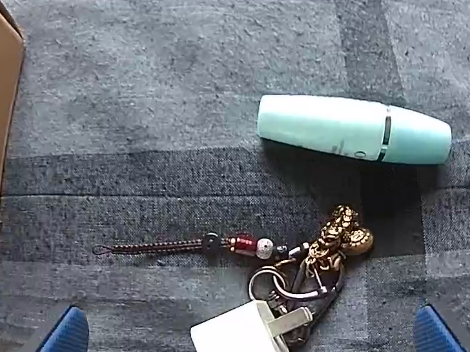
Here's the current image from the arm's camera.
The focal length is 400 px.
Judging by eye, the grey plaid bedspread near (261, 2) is 8 inches from the camera.
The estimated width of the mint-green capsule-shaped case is 1 inch.
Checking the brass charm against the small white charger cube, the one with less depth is the small white charger cube.
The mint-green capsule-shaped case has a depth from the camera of 6 inches.
